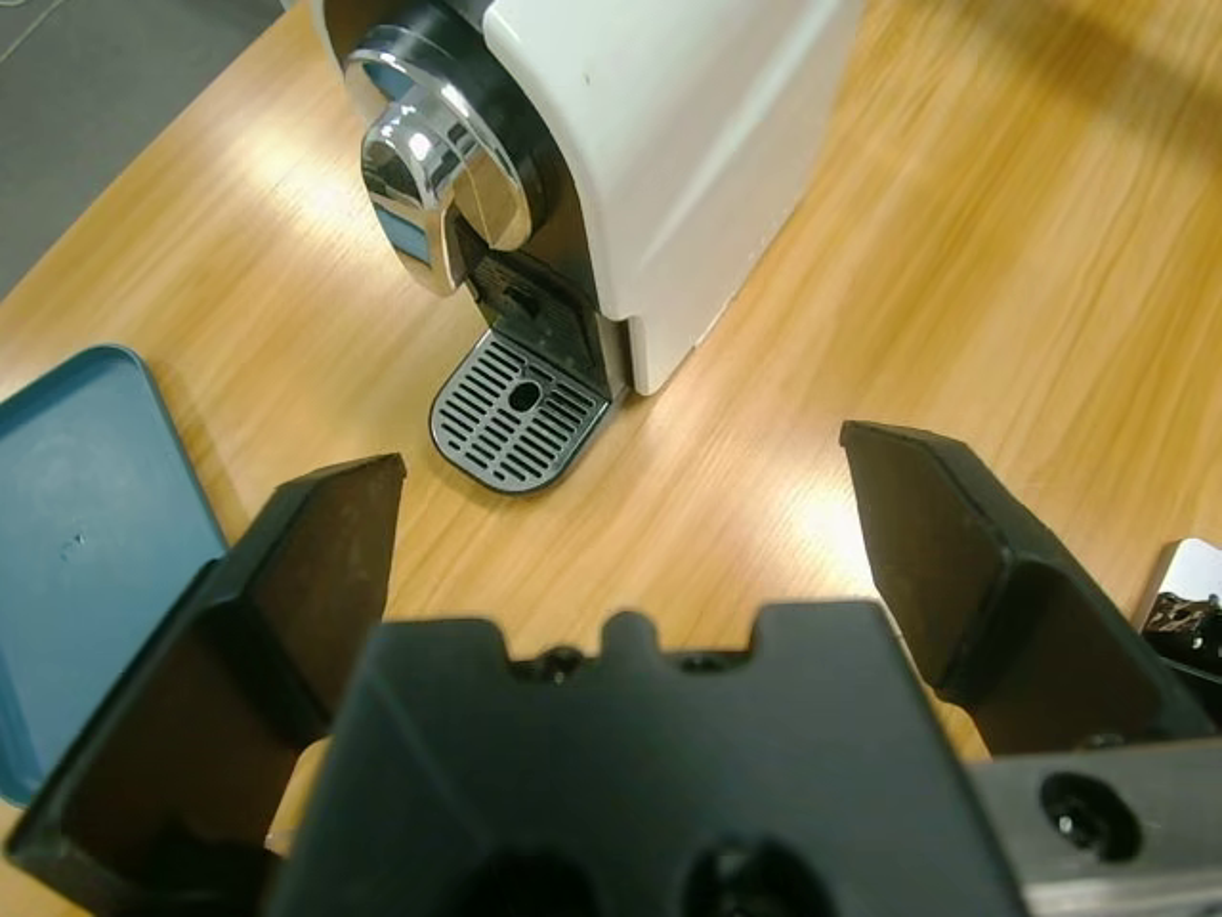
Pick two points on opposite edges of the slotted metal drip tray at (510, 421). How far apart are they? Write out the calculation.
Actual span ≈ 8.3 cm
Edges: (447, 380), (572, 458)
Span in pixels = √((572 − 447)² + (458 − 380)²) = 147 px
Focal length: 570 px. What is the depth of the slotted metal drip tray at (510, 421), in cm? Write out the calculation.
Distance from the camera = focal length × actual span ÷ span in pixels = 570 × 8.3 ÷ 147 = 32.2 cm
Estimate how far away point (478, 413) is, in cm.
30.7
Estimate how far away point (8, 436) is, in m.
0.347
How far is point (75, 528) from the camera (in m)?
0.329
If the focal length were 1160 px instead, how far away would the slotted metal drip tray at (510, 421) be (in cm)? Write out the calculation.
Distance from the camera = focal length × actual span ÷ span in pixels = 1160 × 8.3 ÷ 147 = 65.5 cm
